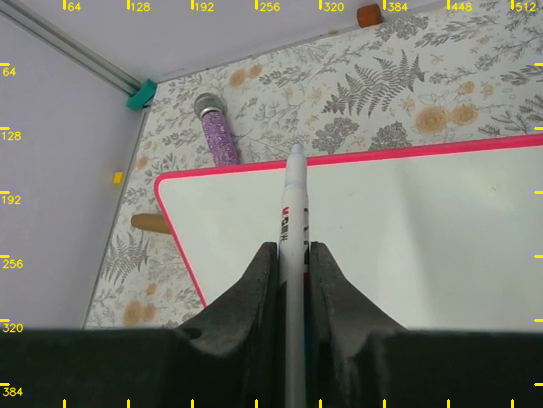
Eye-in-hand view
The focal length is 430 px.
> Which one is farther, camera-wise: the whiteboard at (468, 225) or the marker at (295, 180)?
whiteboard
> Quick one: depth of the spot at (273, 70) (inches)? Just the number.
29
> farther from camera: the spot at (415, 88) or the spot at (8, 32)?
spot at (8, 32)
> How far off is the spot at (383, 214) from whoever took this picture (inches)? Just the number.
12
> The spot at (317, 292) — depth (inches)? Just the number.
4
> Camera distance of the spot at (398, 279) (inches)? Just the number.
13
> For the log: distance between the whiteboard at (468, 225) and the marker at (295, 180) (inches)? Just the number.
7
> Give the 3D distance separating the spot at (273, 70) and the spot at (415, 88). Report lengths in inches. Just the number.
11
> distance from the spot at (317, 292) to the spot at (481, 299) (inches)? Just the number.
10
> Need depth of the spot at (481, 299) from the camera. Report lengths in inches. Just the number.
12
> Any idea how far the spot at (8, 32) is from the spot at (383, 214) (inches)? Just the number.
31
